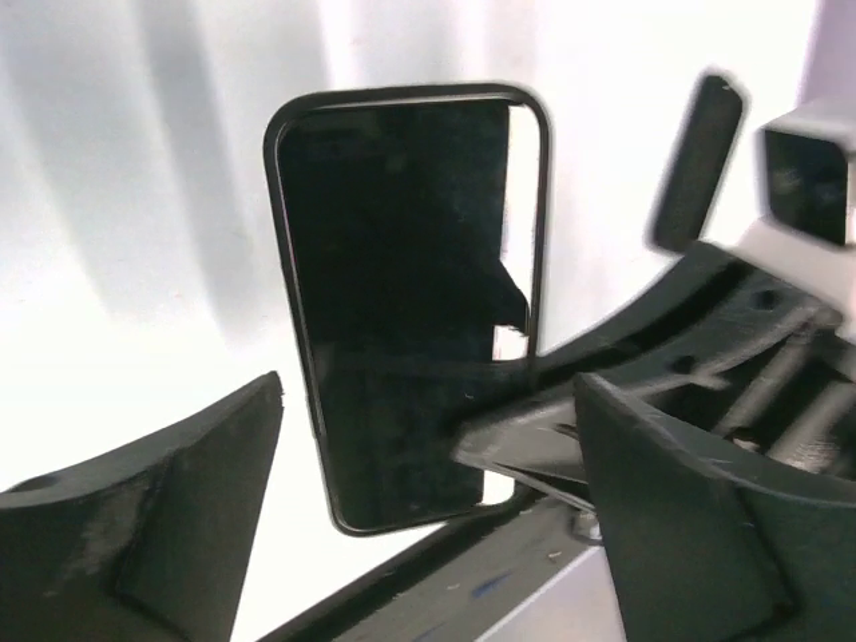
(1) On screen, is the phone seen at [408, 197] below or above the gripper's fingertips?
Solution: above
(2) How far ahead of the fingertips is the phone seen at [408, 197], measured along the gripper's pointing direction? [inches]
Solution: 1.4
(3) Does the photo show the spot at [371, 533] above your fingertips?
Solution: no
